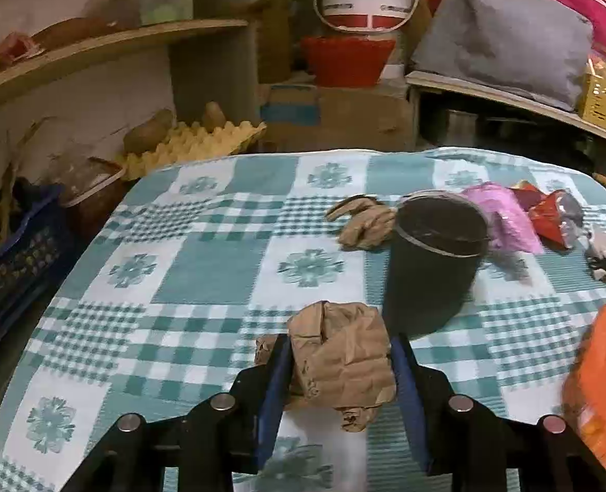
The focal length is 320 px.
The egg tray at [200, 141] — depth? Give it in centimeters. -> 65.6
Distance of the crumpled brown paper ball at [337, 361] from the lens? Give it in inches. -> 3.9
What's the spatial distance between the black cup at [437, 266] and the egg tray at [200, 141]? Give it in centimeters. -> 63.4
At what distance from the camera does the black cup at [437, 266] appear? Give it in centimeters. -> 14.9
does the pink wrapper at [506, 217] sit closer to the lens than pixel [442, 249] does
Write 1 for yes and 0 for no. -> 0
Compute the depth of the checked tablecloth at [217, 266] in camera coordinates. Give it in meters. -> 0.251
